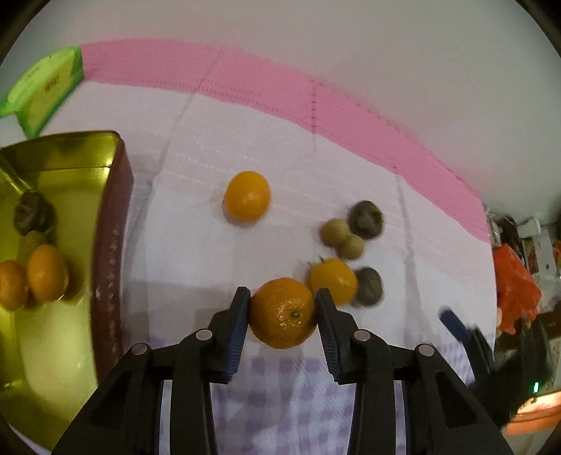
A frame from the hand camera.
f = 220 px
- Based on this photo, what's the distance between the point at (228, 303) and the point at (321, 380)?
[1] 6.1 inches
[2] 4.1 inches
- [2]
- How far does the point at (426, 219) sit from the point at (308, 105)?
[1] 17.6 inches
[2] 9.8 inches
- [2]
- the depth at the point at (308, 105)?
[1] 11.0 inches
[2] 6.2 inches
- [1]
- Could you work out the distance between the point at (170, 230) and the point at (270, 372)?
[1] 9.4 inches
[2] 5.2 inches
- [2]
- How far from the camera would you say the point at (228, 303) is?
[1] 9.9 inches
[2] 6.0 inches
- [2]
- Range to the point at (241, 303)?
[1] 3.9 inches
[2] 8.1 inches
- [1]
